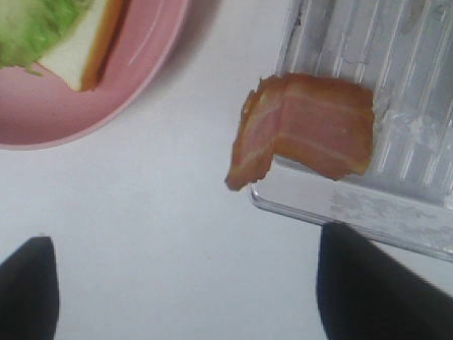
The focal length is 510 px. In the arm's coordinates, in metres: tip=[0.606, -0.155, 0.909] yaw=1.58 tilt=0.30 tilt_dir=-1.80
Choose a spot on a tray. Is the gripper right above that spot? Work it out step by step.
Tray: at (411, 30)
Going straight down, the gripper lands at: (229, 164)
Offset right in the image: about 0.069 m
Offset up in the image: about 0.043 m
Image right, in the arm's axes = (cos(yaw), sin(yaw)) = (cos(1.58), sin(1.58)) = (-0.009, 1.000)
Image up, in the arm's axes = (-sin(yaw), cos(yaw)) = (-1.000, -0.009)
Move = offset right * image right + offset up * image up = 0.069 * (-0.009, 1.000) + 0.043 * (-1.000, -0.009) = (-0.044, 0.069) m
New position = tip + move = (0.606, -0.155) + (-0.044, 0.069) = (0.562, -0.086) m
Distance to move = sqrt((-0.044)^2 + 0.069^2) = 0.082 m
Lined up (within 0.02 m)? 0.082 >= 0.02, so no
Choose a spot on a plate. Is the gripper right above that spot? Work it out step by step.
Plate: at (9, 107)
Going straight down, the gripper lands at: (229, 164)
Offset right in the image: about -0.143 m
Offset up in the image: about -0.008 m (as if seen from straight overhead; perspective puts the point's pixel above the landing spot)
Image right, in the arm's axes = (cos(yaw), sin(yaw)) = (cos(1.58), sin(1.58)) = (-0.009, 1.000)
Image up, in the arm's axes = (-sin(yaw), cos(yaw)) = (-1.000, -0.009)
Move = offset right * image right + offset up * image up = -0.143 * (-0.009, 1.000) + (-0.008) * (-1.000, -0.009) = (0.009, -0.143) m
New position = tip + move = (0.606, -0.155) + (0.009, -0.143) = (0.615, -0.298) m
Distance to move = sqrt(0.009^2 + (-0.143)^2) = 0.143 m
Lined up (within 0.02 m)? 0.143 >= 0.02, so no
